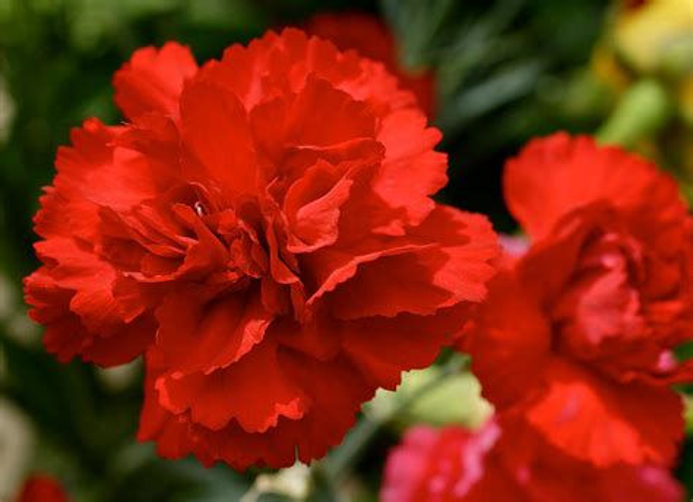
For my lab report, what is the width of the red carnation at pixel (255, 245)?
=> 6.1 centimeters
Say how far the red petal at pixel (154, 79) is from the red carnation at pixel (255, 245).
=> 3.2 centimeters
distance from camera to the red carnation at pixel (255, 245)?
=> 20.3 centimeters
